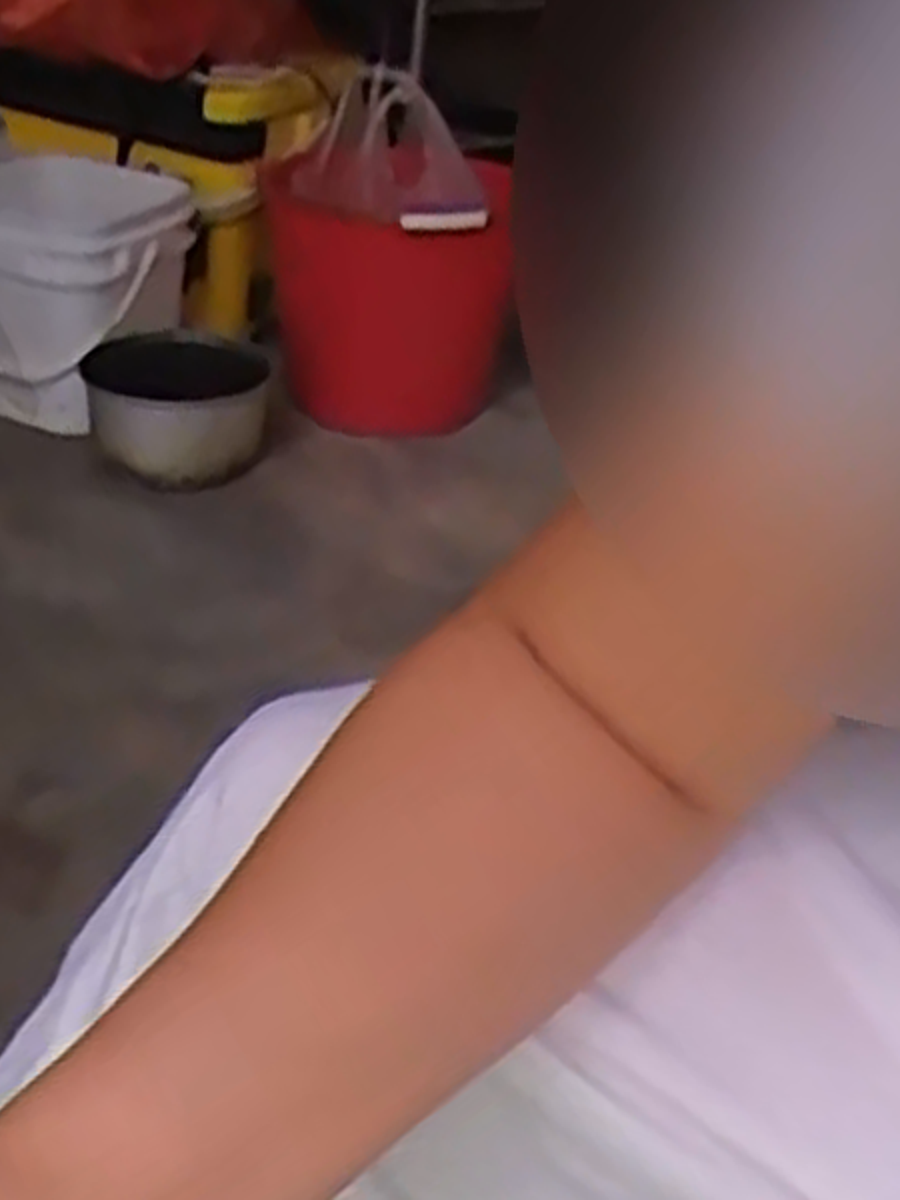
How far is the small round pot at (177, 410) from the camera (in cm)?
165.4
